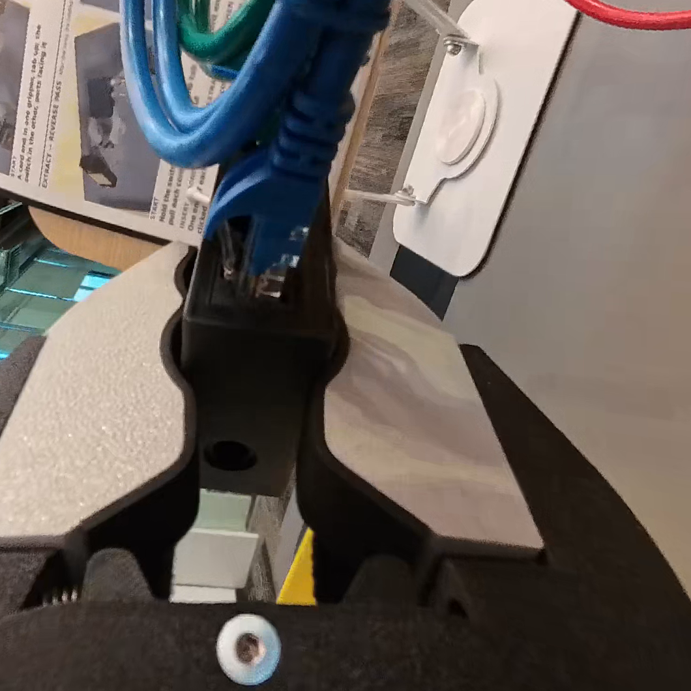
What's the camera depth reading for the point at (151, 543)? 2.8 inches.
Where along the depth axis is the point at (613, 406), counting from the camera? 11.9 inches.
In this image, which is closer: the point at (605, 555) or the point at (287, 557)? The point at (605, 555).
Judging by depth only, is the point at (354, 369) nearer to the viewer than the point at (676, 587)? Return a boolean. False
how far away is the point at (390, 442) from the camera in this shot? 3.1 inches.
